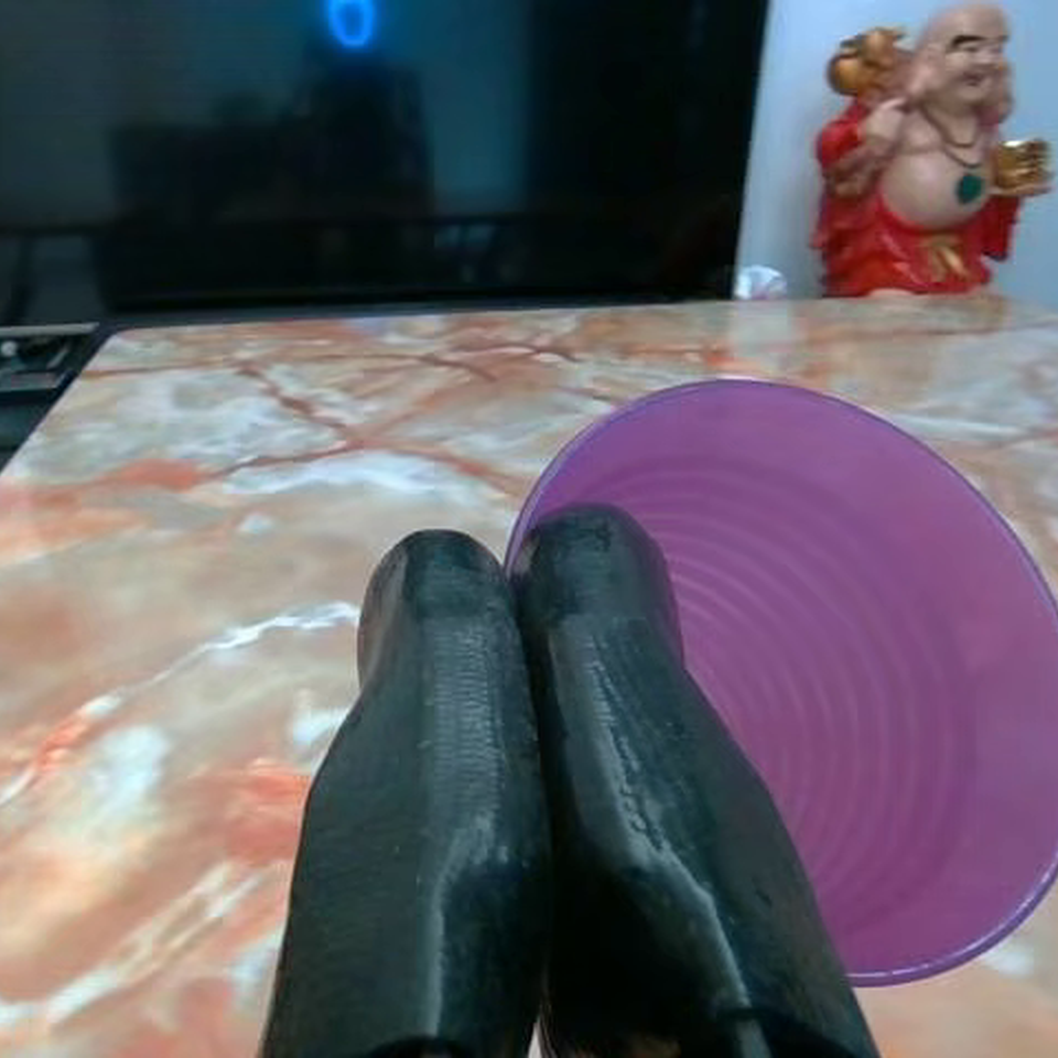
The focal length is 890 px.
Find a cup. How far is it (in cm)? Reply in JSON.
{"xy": [851, 708], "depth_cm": 13.9}
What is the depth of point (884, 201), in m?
1.22
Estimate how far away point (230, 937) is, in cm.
22.4
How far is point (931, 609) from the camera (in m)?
0.13
